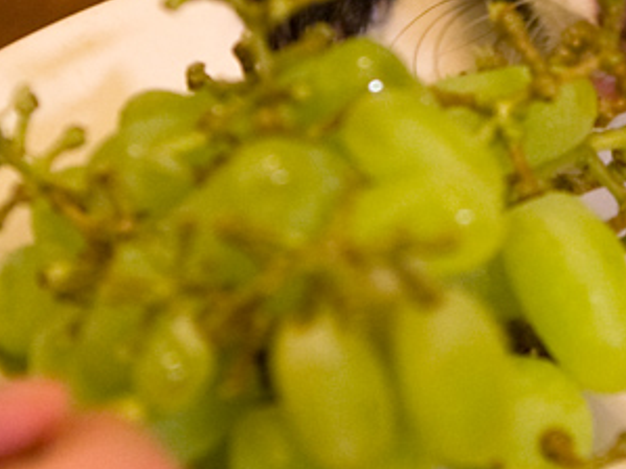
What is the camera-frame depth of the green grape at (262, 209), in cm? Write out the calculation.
Edge pixels: (192, 274), (328, 148)
True size across the view ≈ 2.1 cm
Size in pixels = √((328 - 192)² + (274 - 148)²) = 185 px
Focal length ≈ 2910 px
Distance from the camera = focal length × true size / size in pixels = 2910 × 2.1 / 185 = 33.0 cm
